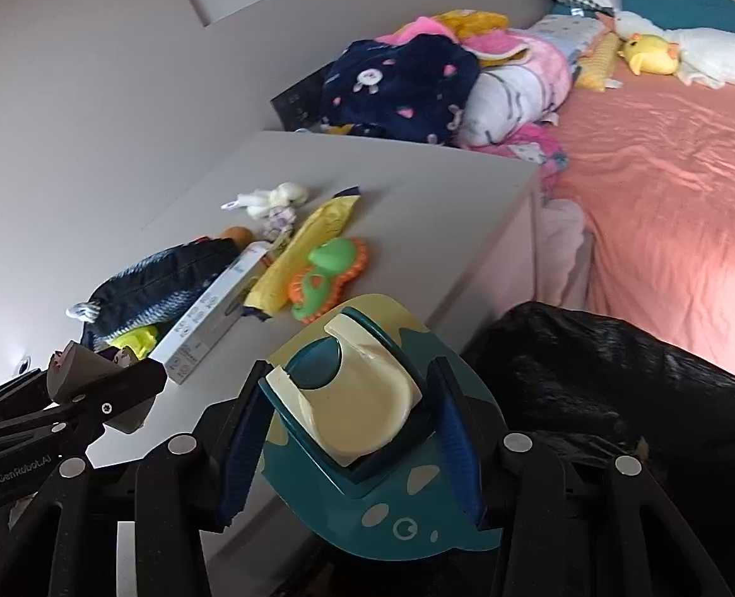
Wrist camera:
Between the black trash bag at (634, 417) and the teal hook plate at (369, 435), the one more in the foreground is the teal hook plate.
Checking the point at (311, 491) against the point at (333, 273), the one with less depth is the point at (311, 491).
From where the picture was taken, the point at (101, 406) is about 13.3 centimeters away.
The Euclidean distance from the black trash bag at (634, 417) to the teal hook plate at (369, 435) measures 36.5 centimeters.
Between the point at (333, 436) and the point at (431, 282), the distance is 20.2 centimeters.
